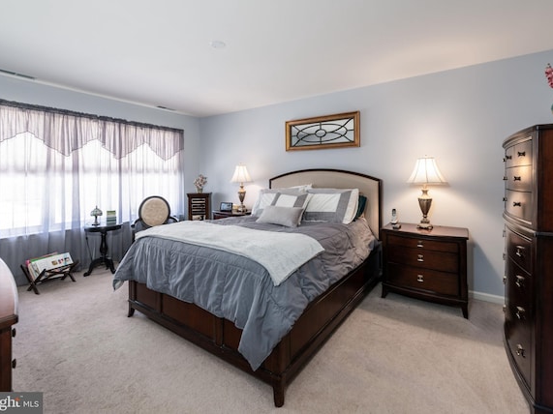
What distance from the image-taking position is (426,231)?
2.78m

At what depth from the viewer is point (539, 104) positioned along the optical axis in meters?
2.57

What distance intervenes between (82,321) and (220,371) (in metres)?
1.55

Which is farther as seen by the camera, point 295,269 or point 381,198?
point 381,198

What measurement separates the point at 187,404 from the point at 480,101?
3.68 metres

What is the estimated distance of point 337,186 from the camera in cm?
373

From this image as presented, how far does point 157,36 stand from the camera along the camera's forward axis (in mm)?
2410

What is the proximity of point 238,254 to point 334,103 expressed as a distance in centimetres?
282

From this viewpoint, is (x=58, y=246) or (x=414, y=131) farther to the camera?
(x=58, y=246)

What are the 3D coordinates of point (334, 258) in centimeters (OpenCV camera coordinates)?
(49, 43, 231)

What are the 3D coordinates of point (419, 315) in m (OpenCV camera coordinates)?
(1.37, 1.04, 2.61)

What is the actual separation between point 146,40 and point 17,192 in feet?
8.54

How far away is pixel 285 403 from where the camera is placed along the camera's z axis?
162cm

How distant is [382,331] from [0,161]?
454cm

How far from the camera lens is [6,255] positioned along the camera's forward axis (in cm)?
347

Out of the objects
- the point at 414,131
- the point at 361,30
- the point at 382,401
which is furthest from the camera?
the point at 414,131

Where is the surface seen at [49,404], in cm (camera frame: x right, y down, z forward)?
(-130, 114, 165)

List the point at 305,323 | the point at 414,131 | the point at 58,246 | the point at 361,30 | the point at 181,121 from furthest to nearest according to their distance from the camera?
the point at 181,121
the point at 58,246
the point at 414,131
the point at 361,30
the point at 305,323

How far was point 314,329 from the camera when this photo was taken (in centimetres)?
201

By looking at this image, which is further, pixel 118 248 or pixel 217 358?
pixel 118 248

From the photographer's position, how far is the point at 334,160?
385 centimetres

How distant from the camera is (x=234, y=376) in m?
1.86

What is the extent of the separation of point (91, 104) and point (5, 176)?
4.51 ft
